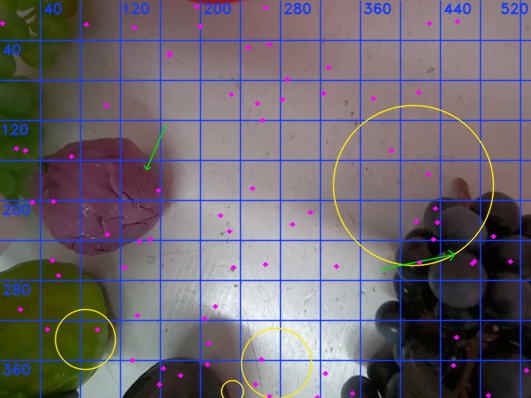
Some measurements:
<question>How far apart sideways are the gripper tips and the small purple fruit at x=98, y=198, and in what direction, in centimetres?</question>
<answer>left by 9.6 cm</answer>
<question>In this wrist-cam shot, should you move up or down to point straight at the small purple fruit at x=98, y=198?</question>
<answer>up</answer>
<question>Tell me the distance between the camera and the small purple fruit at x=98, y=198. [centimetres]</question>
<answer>14.8 cm</answer>
